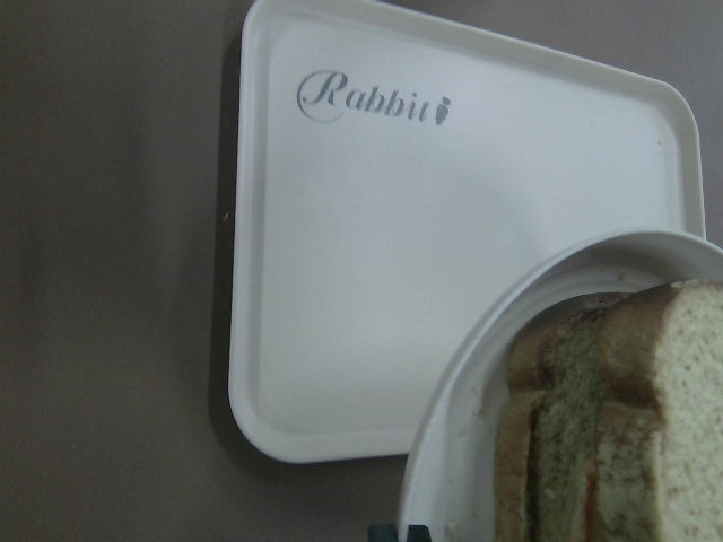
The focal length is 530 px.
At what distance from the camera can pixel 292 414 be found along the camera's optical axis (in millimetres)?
243

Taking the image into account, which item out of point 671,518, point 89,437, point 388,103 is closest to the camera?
point 671,518

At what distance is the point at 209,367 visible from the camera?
0.765ft

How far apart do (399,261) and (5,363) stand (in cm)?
17.8

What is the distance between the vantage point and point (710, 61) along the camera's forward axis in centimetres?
38.5

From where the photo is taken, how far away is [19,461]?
0.667 feet

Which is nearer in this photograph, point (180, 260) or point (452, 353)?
point (180, 260)

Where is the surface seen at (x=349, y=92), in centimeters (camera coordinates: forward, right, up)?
(26.9, -0.6, 9.3)

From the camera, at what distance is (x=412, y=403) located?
26.6 cm

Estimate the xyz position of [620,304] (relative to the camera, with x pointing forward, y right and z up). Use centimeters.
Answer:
(16.4, 8.1, -0.9)

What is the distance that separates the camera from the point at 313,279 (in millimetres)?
254

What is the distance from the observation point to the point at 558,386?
0.17 m

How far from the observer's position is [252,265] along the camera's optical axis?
0.24 m

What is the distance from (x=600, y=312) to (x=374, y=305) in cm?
11.8

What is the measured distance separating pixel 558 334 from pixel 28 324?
0.20 meters

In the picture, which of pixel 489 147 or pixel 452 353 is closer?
pixel 452 353

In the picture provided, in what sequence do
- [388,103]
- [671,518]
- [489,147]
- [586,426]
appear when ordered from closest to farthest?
[671,518] < [586,426] < [388,103] < [489,147]

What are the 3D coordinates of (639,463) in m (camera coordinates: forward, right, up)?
(0.138, 0.073, -0.050)

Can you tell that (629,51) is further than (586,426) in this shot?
Yes

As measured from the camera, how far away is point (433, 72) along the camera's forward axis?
289 mm

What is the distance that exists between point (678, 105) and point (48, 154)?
0.38 m

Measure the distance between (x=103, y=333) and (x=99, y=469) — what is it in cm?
5.5

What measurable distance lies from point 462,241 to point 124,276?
170mm
